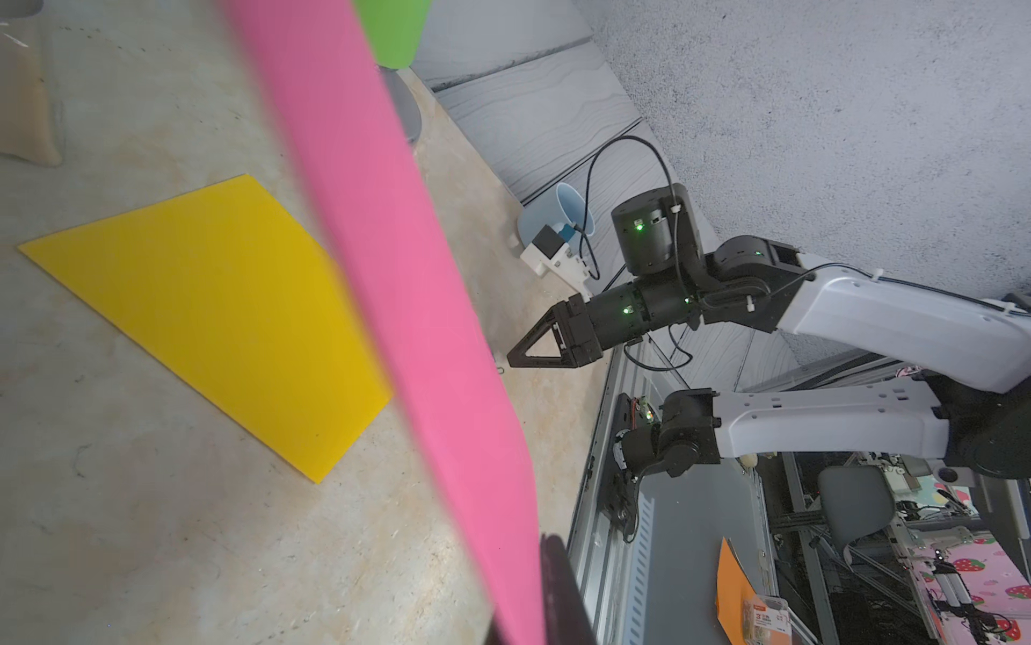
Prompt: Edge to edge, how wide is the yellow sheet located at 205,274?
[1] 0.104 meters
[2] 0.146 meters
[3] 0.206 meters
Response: [2] 0.146 meters

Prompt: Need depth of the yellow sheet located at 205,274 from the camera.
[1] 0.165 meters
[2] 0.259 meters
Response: [2] 0.259 meters

